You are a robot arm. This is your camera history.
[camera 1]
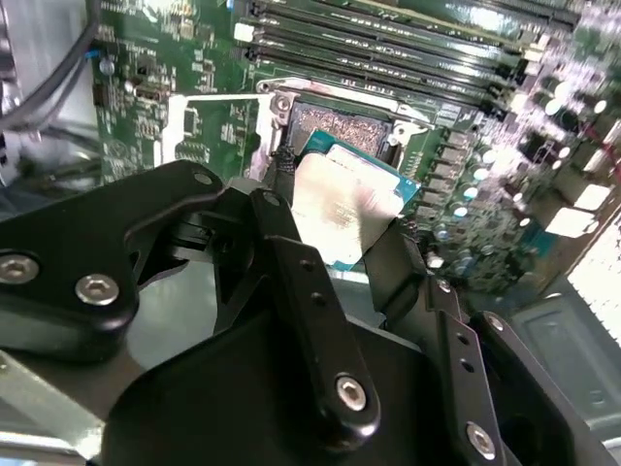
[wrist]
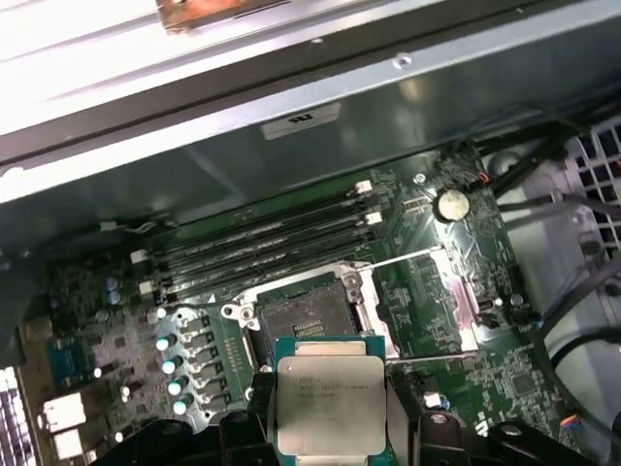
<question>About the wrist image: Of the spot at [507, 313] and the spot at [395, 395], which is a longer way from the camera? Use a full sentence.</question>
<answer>For the spot at [507, 313] versus the spot at [395, 395], the deeper object is the spot at [507, 313].</answer>
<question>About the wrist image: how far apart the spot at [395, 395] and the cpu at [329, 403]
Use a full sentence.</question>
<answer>The Euclidean distance from the spot at [395, 395] to the cpu at [329, 403] measures 0.030 meters.</answer>
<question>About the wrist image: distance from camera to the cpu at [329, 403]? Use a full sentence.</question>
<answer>The cpu at [329, 403] is at a depth of 0.150 meters.</answer>
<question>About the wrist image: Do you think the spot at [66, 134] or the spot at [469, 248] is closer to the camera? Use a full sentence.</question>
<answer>Between the spot at [66, 134] and the spot at [469, 248], the one closer to the camera is the spot at [66, 134].</answer>
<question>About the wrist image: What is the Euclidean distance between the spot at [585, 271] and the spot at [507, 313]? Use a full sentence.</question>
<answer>The spot at [507, 313] lies at a distance from the spot at [585, 271] of about 0.069 meters.</answer>
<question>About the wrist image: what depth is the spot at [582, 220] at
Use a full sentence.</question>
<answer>The camera depth at the spot at [582, 220] is 0.263 meters.</answer>
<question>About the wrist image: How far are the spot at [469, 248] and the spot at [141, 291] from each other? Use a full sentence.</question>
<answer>A string stretched from the spot at [469, 248] to the spot at [141, 291] would measure 0.211 meters.</answer>
